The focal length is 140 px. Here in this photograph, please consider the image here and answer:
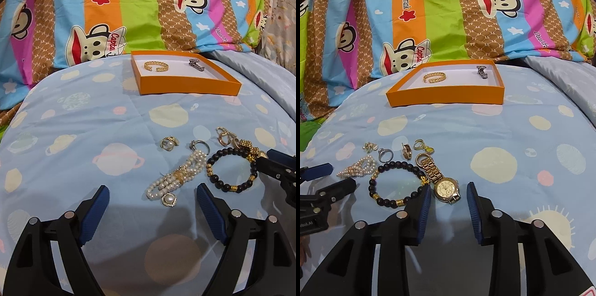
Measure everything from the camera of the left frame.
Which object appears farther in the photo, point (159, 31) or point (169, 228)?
point (159, 31)

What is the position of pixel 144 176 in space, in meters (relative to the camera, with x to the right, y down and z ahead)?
(-0.004, 0.026, 0.131)

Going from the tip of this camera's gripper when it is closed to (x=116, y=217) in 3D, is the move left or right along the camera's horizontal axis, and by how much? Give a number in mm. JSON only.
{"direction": "left", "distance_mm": 31}

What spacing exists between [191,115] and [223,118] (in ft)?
0.17

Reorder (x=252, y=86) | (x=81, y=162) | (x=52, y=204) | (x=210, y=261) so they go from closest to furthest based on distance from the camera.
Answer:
(x=210, y=261) → (x=52, y=204) → (x=81, y=162) → (x=252, y=86)

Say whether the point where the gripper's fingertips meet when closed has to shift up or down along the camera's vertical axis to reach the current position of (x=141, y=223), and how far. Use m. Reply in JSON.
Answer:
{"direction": "down", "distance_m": 0.028}

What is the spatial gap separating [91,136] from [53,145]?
54 millimetres

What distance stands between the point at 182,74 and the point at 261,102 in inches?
8.11

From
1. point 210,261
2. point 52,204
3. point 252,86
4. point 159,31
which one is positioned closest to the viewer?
point 210,261

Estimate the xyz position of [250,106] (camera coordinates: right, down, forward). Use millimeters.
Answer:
(208, -85, 220)

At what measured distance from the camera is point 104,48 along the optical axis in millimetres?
371

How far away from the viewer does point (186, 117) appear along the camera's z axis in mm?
182

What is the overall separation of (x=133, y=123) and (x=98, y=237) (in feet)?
0.44

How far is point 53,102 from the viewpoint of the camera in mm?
208

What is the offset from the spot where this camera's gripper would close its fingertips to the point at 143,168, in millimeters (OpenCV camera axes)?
(-7, -15, 5)

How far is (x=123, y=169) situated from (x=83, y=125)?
0.09m

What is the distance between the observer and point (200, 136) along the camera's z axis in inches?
6.43

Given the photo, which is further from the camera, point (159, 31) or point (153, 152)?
point (159, 31)

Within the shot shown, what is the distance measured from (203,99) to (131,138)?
0.470ft

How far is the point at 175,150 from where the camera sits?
151mm

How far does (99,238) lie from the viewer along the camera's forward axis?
0.09 metres

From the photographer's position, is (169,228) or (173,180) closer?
(169,228)

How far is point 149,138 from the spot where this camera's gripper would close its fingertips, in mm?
54

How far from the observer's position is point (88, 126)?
0.17 metres

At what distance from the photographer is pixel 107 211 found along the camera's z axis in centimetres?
10.9

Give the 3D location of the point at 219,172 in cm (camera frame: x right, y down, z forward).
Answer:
(7.5, 2.6, 13.4)

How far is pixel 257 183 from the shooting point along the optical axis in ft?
0.40
